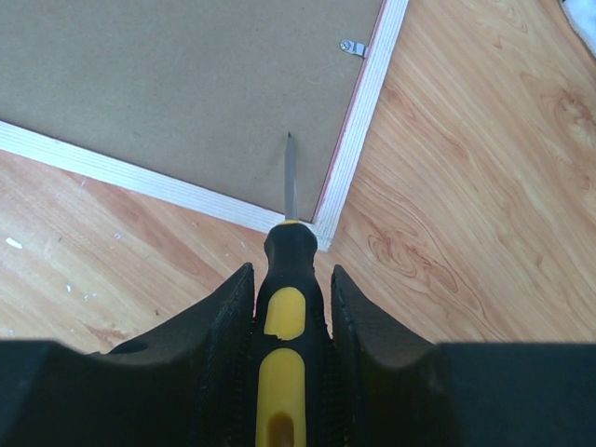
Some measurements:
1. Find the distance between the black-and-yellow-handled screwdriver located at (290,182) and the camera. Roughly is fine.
About 25 centimeters.
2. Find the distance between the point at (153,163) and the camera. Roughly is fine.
About 24 centimeters.
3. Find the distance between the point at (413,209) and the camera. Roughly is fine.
About 28 centimeters.
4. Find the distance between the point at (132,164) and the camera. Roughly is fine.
About 23 centimeters.
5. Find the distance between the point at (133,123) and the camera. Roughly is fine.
About 24 centimeters.
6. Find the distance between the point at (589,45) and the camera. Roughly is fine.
About 30 centimeters.
